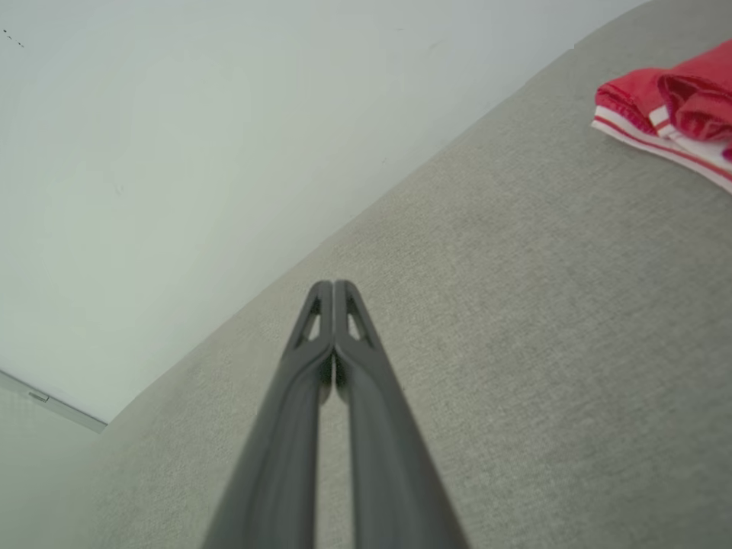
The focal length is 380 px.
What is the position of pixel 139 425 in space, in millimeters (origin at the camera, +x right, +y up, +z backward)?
(-319, -213, -492)

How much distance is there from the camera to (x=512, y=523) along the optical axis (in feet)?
0.528

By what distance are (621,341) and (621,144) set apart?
0.491ft

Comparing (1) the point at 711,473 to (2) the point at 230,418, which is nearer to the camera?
(1) the point at 711,473

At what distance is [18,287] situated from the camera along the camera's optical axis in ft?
2.329

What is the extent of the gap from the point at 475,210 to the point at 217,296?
604 millimetres

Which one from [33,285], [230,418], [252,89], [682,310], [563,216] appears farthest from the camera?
[33,285]

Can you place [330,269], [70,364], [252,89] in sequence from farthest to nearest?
1. [70,364]
2. [252,89]
3. [330,269]

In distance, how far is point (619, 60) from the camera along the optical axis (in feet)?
1.072

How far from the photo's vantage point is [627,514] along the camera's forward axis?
0.143 meters

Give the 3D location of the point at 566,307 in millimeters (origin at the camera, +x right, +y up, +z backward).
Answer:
(104, -17, -204)

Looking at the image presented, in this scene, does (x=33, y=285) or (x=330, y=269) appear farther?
(x=33, y=285)

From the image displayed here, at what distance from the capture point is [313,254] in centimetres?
48.6

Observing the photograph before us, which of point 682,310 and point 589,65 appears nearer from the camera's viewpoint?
point 682,310

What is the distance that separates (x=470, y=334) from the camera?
0.229 metres

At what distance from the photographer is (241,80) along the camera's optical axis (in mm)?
540

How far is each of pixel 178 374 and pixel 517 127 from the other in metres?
0.537

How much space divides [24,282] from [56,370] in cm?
28.0

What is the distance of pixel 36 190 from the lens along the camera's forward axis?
599 mm

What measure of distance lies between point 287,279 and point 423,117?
0.339 m

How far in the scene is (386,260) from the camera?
338 millimetres

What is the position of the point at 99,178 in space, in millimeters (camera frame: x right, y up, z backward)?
(-466, 170, -597)

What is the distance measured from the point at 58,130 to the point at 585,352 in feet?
2.497
